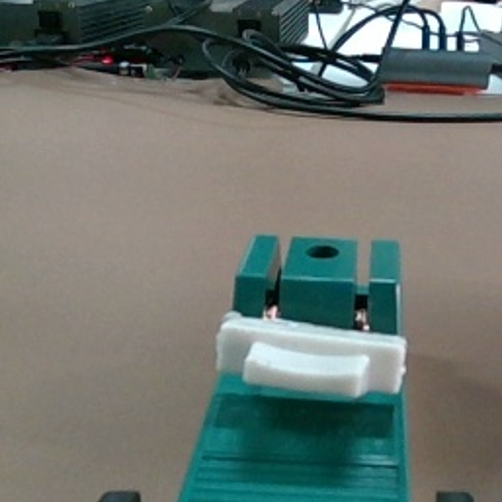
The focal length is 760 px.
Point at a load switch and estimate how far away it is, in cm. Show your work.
Pixel: (299, 463)
Edges: (188, 464), (409, 464)
Size in the image = 409 - 188 = 221 px
Physical size ≈ 4.3 cm
Depth = focal length × physical size / size in the image = 760 × 4.3 / 221 = 14.8 cm
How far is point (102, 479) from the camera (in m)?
0.185
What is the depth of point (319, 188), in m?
0.392
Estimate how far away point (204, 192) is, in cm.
38.0
